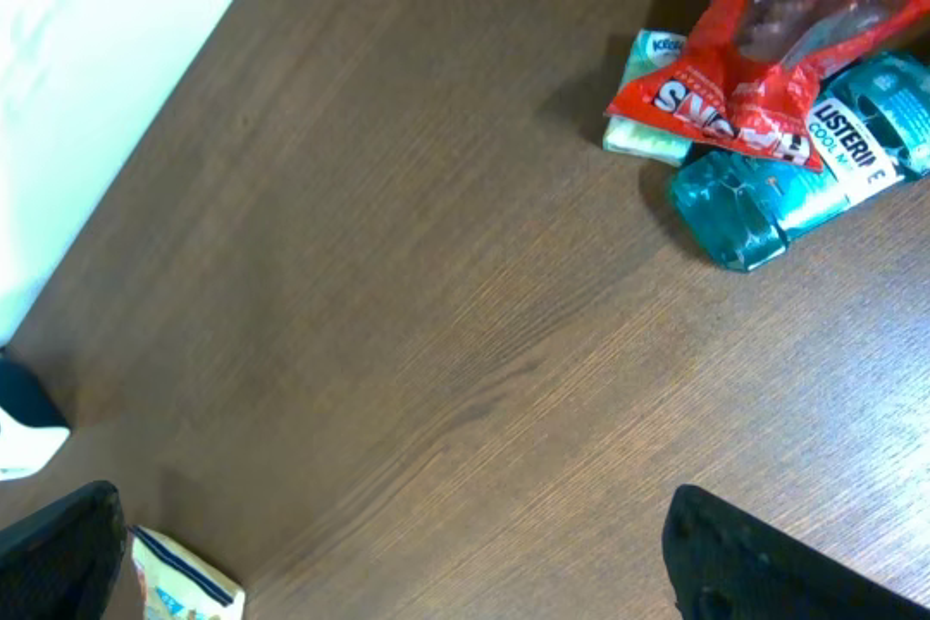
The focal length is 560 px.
If the packet seen at <731, 97> were moved to the opposite side of the gripper, would it then be to the left of the gripper from the camera's view? Yes
In the camera image, if the gripper moves a little to the right, is it moving away from or toward the bottle seen at <750, 200>? Toward
